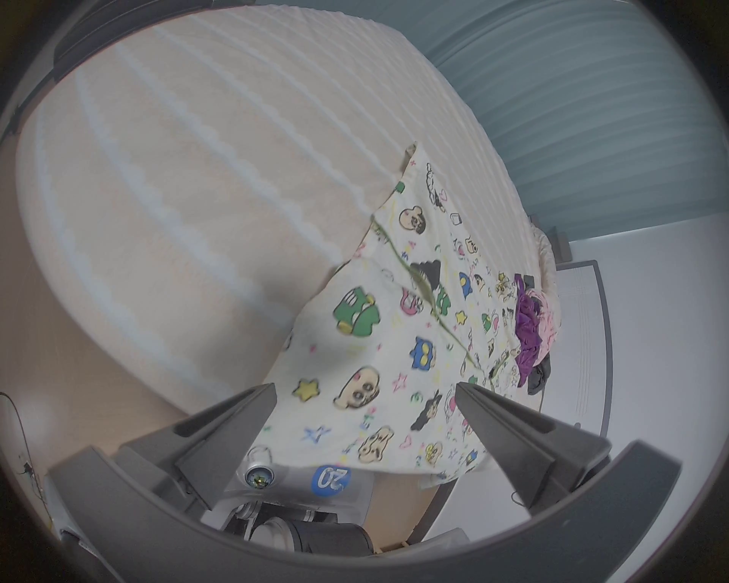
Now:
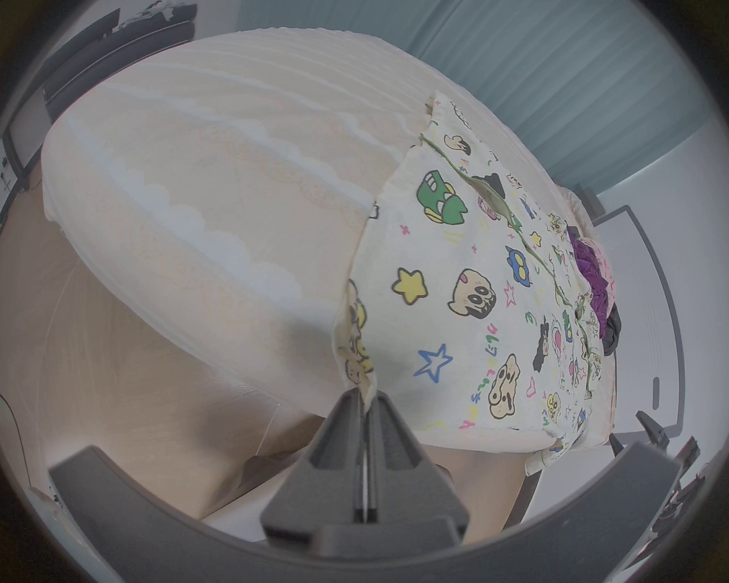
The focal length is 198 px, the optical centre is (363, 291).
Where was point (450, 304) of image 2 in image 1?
[335, 400]
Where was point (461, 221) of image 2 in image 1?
[369, 332]
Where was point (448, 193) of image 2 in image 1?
[367, 303]
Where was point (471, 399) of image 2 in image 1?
[342, 451]
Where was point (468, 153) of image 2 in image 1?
[421, 231]
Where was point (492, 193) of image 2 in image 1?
[425, 281]
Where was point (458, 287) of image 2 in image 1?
[348, 385]
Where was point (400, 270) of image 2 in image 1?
[301, 380]
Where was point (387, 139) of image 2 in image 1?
[329, 232]
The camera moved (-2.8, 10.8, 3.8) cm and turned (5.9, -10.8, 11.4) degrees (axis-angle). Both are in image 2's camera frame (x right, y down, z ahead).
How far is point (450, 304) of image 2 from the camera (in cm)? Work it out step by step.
In image 1: (335, 400)
Lens distortion: too large to triangulate
Estimated depth ~ 11.8 cm
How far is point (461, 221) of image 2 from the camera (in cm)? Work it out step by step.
In image 1: (369, 332)
Lens distortion: too large to triangulate
Estimated depth ~ 14.6 cm
